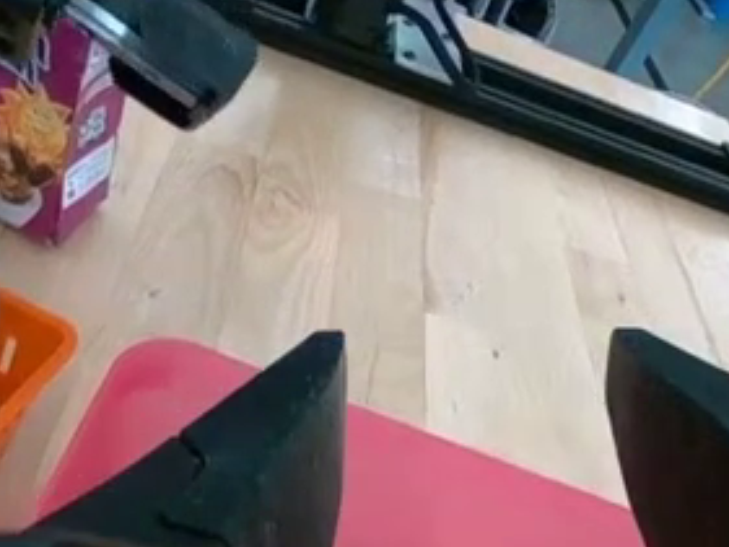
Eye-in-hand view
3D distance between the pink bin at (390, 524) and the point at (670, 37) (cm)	378.9
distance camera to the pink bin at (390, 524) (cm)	28.8
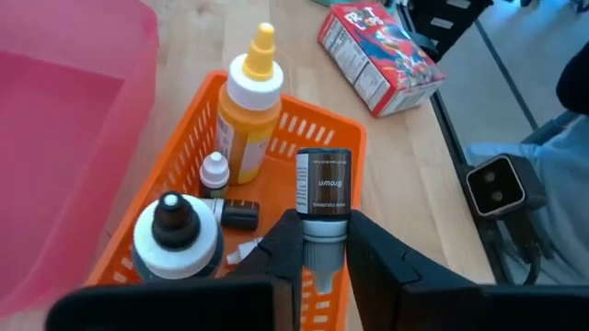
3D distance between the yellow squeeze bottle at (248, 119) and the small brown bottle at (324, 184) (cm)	7.4
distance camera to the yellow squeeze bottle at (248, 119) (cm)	15.4
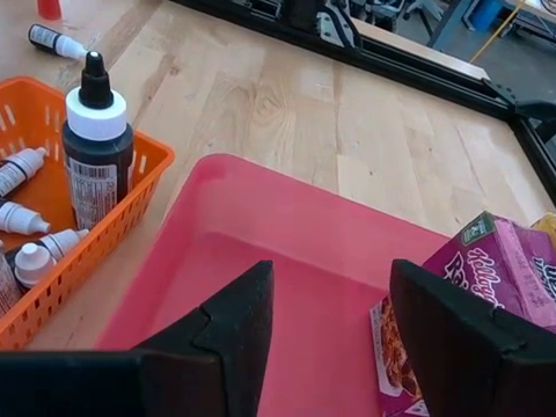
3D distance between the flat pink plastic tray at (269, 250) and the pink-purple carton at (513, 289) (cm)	16.6
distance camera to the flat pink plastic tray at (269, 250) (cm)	28.4
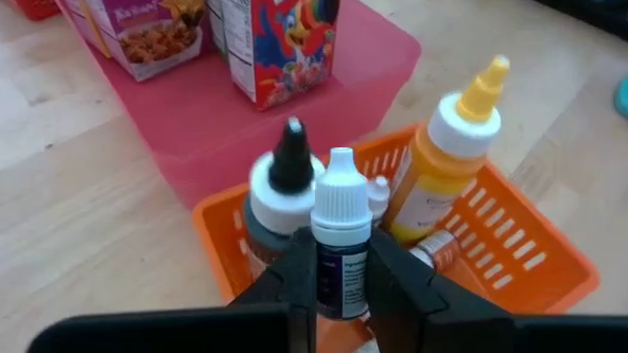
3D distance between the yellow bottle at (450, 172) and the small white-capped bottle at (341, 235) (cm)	8.1
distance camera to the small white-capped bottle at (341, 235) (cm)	9.1
